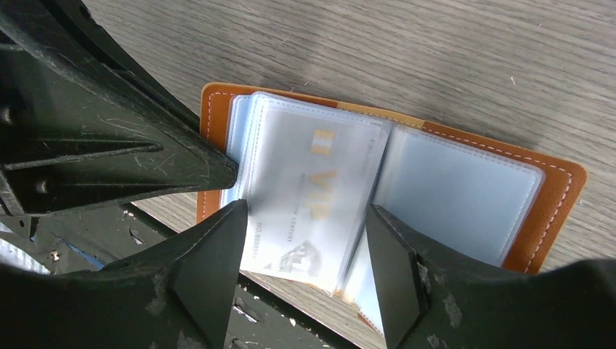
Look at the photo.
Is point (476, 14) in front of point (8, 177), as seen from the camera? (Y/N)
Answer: N
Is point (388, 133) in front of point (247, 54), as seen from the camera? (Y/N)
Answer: Y
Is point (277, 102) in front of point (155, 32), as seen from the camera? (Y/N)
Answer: Y
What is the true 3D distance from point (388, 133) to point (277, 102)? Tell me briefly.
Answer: In the real scene, point (388, 133) and point (277, 102) are separated by 2 inches, point to point.
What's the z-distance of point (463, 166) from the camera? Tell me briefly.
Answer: From where the picture was taken, point (463, 166) is about 5 inches away.
